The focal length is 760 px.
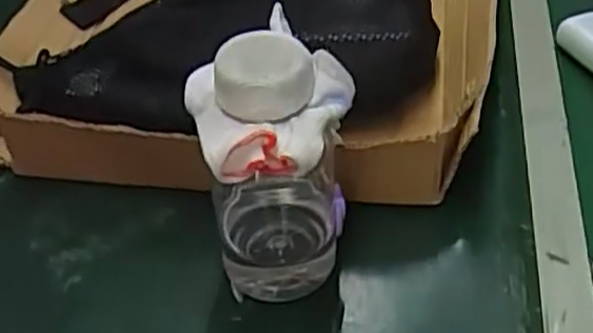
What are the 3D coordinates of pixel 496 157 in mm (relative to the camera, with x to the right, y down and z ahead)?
(130, -6, 489)

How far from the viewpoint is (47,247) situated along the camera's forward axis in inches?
17.71

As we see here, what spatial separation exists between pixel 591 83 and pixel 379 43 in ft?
0.609

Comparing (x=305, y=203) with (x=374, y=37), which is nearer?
(x=305, y=203)

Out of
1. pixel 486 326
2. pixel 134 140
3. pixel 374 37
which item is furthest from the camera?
pixel 374 37

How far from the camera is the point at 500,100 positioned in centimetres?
53.2

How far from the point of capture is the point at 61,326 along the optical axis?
0.413m

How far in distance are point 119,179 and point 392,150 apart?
0.565ft

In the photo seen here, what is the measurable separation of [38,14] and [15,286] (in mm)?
305

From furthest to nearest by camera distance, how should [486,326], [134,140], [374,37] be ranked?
[374,37]
[134,140]
[486,326]

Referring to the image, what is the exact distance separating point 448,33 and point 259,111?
0.296 metres

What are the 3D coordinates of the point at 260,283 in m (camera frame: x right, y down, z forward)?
(-0.019, 0.064, 0.417)

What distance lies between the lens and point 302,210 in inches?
16.84

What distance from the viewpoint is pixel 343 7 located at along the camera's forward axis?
52.6 centimetres

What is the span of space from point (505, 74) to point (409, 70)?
0.264ft

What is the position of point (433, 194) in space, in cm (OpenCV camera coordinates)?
(8.4, 1.7, 46.1)

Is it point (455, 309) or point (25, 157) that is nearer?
point (455, 309)

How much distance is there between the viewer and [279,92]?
33.2 cm

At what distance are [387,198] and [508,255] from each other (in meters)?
0.079

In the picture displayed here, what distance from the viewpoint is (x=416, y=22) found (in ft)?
1.713

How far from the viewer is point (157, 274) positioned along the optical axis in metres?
0.437

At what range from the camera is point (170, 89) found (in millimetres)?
473

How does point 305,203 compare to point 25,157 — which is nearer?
point 305,203
